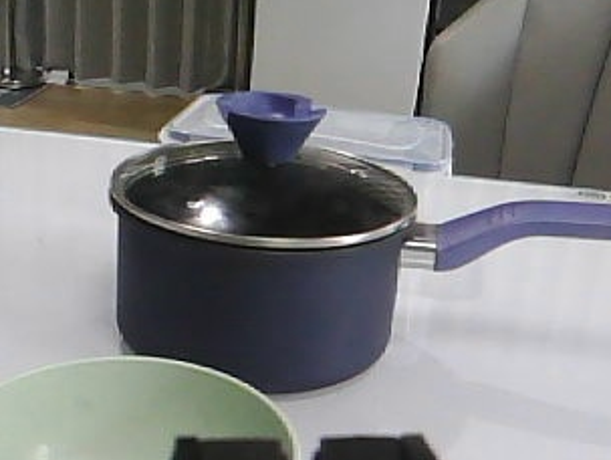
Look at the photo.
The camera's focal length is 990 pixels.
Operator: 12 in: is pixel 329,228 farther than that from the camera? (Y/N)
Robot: Y
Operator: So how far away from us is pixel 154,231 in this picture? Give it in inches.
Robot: 19.6
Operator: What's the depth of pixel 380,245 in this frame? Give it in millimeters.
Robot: 511
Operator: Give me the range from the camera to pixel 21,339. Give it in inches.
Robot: 21.7
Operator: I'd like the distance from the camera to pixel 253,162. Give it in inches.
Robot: 21.5
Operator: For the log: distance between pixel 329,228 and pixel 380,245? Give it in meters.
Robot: 0.028
